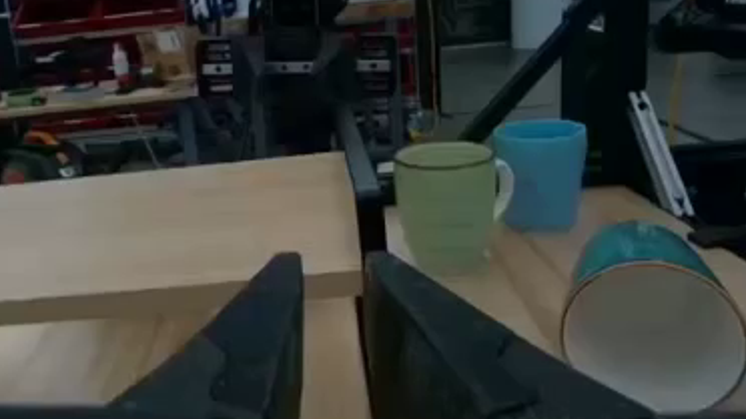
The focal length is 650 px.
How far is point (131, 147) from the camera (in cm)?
342.0
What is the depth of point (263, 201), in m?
0.372
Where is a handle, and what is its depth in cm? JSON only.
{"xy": [506, 177], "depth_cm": 60.9}
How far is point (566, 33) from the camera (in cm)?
74.2
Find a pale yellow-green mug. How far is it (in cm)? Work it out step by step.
Position in the image: (452, 175)
Edges: (454, 143), (454, 271)
Size in the image = 271 − 143 = 128 px
Real size ≈ 11.6 cm
Depth = focal length × real size / size in the image = 650 × 11.6 / 128 = 58.9 cm
